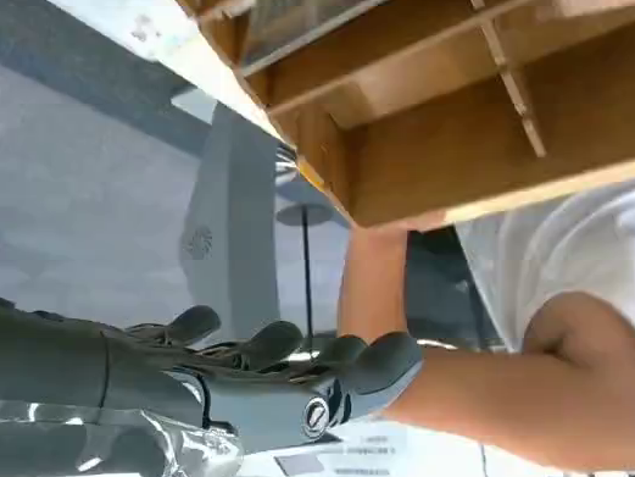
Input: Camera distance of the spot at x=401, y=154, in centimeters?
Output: About 27.8 cm
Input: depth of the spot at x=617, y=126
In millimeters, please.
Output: About 229 mm
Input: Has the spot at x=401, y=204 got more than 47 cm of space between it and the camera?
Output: No
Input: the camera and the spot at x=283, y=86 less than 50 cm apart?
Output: Yes
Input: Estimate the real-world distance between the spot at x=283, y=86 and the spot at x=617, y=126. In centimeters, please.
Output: About 14.0 cm
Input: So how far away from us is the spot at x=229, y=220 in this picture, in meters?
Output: About 1.391 m
